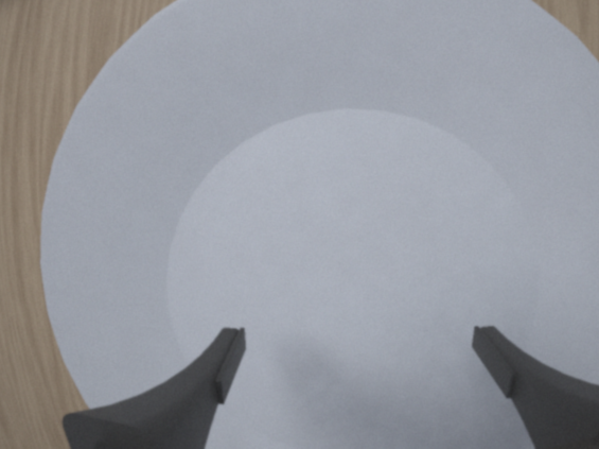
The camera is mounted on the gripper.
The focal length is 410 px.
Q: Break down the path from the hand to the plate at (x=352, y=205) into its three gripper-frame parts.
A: Left by 0.001 metres, up by 0.037 metres, forward by 0.034 metres.
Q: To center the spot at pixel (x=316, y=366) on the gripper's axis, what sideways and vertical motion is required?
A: Left by 0.015 metres, down by 0.030 metres.
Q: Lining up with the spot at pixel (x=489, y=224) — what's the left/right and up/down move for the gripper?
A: Right by 0.051 metres, up by 0.030 metres.
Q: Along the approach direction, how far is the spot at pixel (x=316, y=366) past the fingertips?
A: Roughly 0.035 metres.
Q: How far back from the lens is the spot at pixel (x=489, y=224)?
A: Roughly 0.150 metres.
